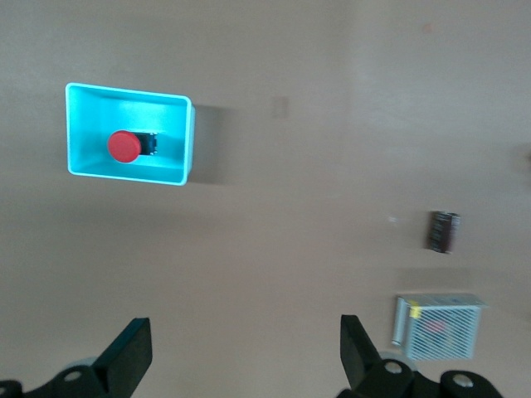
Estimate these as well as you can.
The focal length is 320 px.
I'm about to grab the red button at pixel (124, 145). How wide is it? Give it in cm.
It's about 3.7 cm across.
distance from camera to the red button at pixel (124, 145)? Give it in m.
It's about 0.379 m away.
